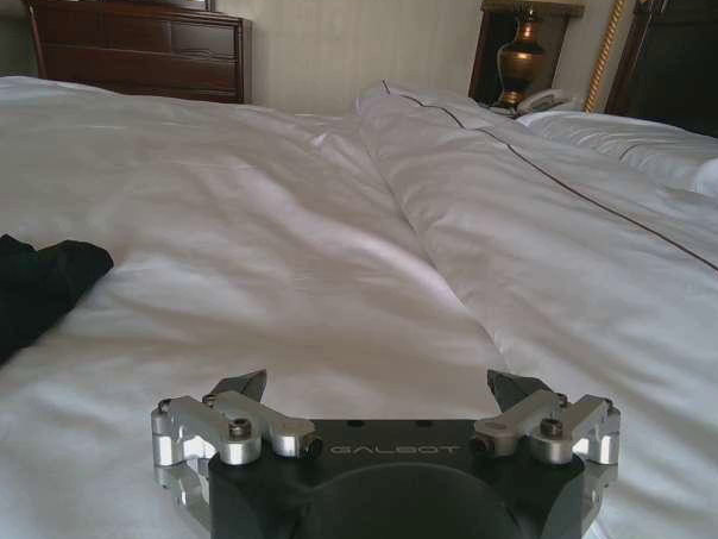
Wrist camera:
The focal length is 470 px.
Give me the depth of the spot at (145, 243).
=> Around 51 centimeters
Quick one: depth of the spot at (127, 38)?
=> Around 261 centimeters
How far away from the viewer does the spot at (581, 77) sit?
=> Around 202 centimeters
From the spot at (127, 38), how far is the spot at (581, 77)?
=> Around 240 centimeters
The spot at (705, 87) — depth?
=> Around 136 centimeters
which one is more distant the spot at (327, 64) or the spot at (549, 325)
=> The spot at (327, 64)
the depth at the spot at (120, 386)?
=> Around 30 centimeters
